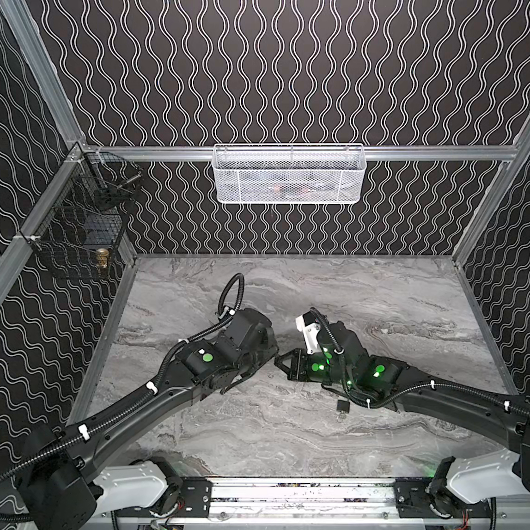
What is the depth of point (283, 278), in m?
1.159
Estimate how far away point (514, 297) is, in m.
0.969
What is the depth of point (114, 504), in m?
0.538
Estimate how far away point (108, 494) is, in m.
0.499
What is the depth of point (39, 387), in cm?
80.6
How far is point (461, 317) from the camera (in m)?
1.061
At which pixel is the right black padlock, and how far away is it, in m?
(343, 410), 0.875 m
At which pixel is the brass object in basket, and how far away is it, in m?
(102, 252), 0.826 m
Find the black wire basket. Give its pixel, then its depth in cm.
(78, 231), 94.8 cm
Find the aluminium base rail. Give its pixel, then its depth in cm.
(232, 500), 76.9 cm
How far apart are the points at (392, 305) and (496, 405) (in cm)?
64.6
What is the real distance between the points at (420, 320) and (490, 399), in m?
0.606
